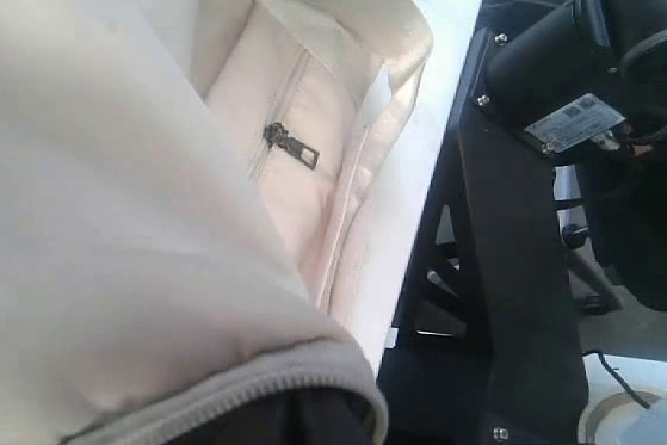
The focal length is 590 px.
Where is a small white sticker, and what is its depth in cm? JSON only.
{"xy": [564, 117], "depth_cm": 45.8}
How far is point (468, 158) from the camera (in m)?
0.470
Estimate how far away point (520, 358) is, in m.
0.540
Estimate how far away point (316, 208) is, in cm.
28.6
